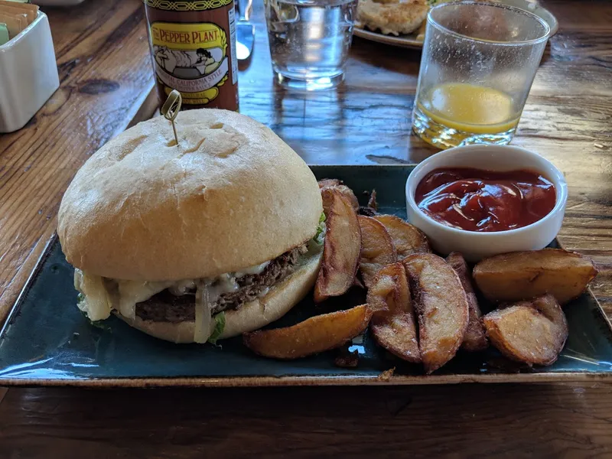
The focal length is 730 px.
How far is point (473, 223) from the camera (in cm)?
36.6
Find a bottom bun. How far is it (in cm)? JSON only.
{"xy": [246, 312], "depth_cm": 33.5}
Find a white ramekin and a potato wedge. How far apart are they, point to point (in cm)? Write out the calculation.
White ramekin: at (488, 239), depth: about 35.5 cm
Potato wedge: at (310, 335), depth: about 32.0 cm
Gap in the image plane: about 9.6 cm
Depth gap = 35.5 - 32.0 = 3.5 cm
Total distance = sqrt(gap in the image plane^2 + depth gap^2) = sqrt(9.6^2 + 3.5^2) = 10.2 cm
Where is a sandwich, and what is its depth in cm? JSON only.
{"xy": [193, 228], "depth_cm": 31.4}
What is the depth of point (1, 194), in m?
0.455
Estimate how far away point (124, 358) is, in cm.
32.7
